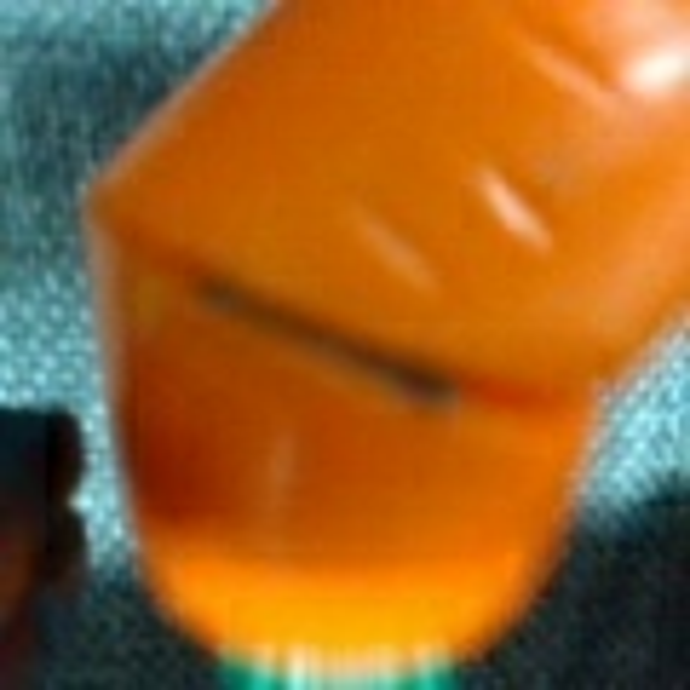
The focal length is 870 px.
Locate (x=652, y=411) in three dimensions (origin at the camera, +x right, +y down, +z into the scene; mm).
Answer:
(31, 4, 97)

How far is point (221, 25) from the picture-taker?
8.1 cm

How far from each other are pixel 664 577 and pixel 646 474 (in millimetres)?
15

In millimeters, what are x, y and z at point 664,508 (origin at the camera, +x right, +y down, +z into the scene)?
(34, 16, 102)

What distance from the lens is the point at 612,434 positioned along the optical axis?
96 mm

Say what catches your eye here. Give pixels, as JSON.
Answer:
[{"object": "orange toy carrot", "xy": [359, 330]}]

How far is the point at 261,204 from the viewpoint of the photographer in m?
0.05

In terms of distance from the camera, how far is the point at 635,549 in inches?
4.08

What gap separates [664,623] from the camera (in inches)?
4.29

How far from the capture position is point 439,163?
1.86 inches

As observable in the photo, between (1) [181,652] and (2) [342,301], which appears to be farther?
(1) [181,652]

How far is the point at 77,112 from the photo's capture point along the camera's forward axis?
3.21 inches

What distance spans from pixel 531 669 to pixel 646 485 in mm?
27

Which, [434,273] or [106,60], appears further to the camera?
[106,60]

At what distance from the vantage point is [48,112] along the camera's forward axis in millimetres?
81

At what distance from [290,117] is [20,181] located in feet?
0.15
